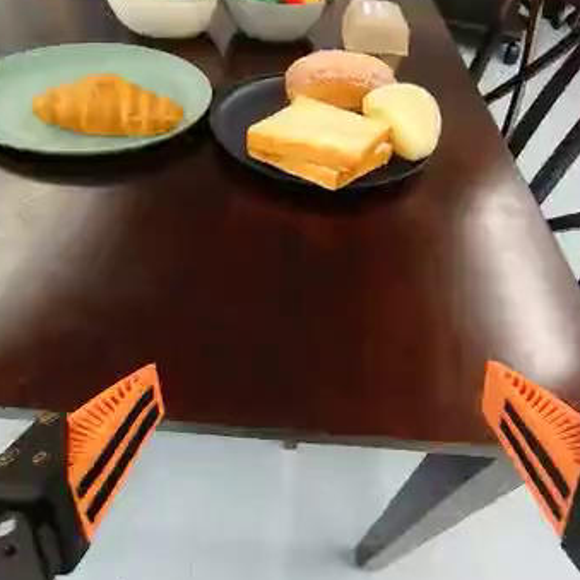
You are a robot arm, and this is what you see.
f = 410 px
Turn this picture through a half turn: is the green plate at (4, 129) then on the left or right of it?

right

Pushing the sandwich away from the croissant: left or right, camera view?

right

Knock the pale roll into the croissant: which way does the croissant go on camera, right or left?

left

